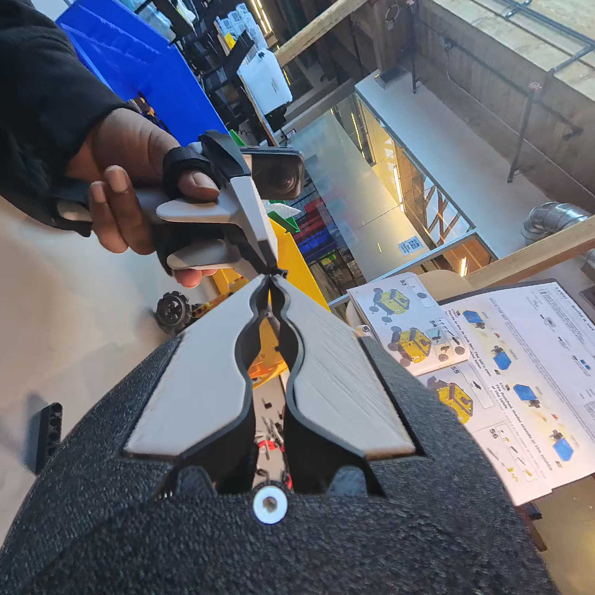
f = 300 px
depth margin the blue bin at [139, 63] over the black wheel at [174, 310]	198 millimeters
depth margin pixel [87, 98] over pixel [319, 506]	152 millimeters
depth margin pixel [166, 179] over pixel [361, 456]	115 millimeters
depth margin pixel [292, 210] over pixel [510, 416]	278 millimeters
